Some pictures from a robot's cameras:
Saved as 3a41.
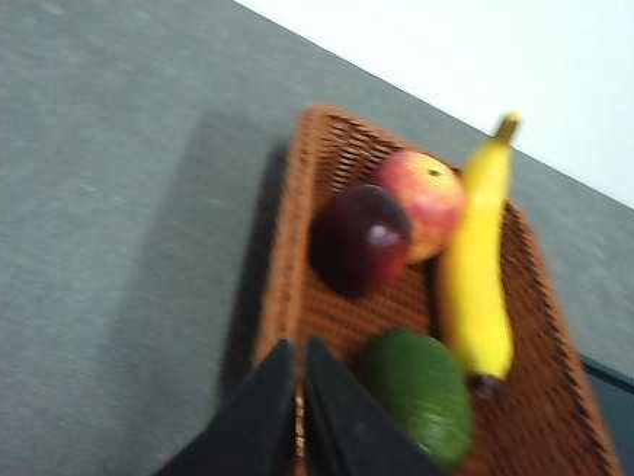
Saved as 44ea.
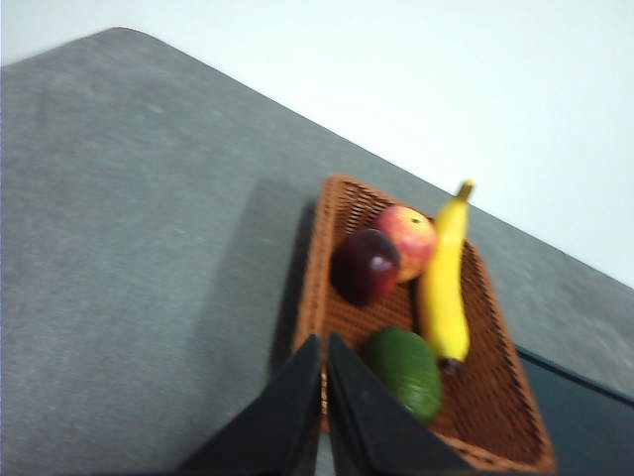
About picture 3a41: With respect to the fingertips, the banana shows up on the right side of the frame.
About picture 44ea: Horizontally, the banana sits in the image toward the right.
